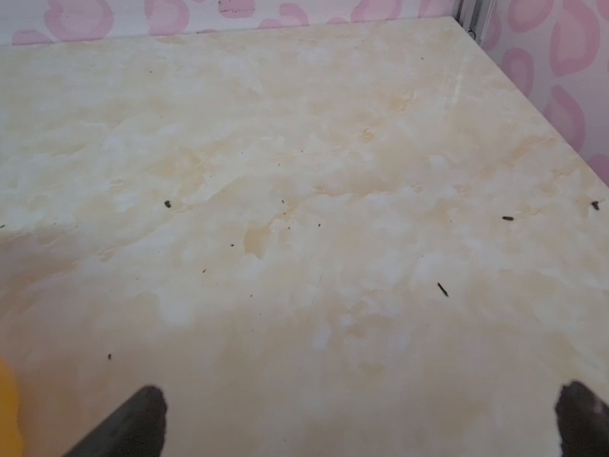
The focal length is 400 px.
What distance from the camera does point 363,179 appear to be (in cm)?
26.3

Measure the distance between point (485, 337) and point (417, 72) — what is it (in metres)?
0.233

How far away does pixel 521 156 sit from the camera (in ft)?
0.889

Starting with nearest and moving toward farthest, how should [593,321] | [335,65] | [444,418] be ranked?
[444,418]
[593,321]
[335,65]

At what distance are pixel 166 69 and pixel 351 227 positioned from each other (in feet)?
0.721

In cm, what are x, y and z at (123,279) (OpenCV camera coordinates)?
(-8.9, 2.2, 22.2)

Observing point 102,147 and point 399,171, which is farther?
point 102,147

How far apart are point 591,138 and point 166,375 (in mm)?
364

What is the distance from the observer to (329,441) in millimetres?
171

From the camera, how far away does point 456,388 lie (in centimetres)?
18.3

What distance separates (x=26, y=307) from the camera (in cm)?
21.3

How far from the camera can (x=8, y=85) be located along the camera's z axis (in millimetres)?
333

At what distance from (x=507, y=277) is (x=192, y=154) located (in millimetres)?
214

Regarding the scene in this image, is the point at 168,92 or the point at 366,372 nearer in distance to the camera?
the point at 366,372

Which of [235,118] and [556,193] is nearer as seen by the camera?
[556,193]

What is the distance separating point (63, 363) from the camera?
0.637ft

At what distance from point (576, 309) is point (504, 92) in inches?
7.63

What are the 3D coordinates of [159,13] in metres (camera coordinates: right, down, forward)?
(-0.142, -0.203, 0.401)

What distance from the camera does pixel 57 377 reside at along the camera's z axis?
0.190m

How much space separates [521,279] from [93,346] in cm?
21.6

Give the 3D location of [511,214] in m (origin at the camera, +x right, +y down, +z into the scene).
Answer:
(0.133, -0.008, 0.241)

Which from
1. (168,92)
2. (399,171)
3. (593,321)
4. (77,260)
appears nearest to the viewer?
(593,321)

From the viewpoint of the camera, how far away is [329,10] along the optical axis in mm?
421
